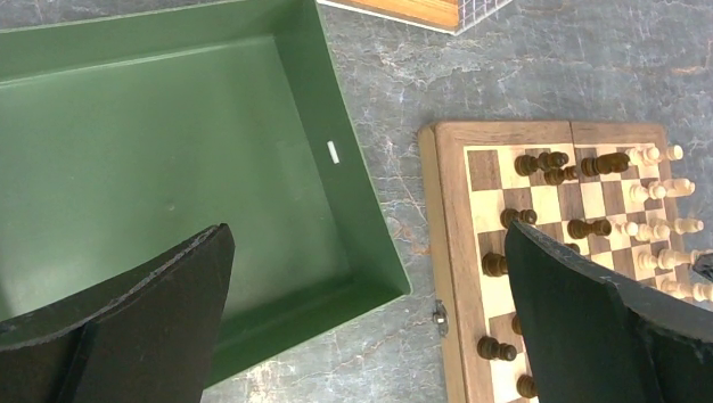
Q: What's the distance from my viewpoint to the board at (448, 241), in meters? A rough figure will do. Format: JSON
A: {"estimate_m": 0.35}
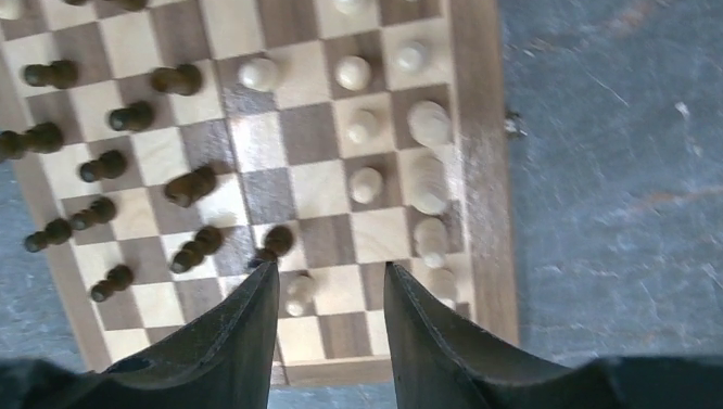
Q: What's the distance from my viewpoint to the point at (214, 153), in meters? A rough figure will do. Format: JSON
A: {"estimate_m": 0.26}
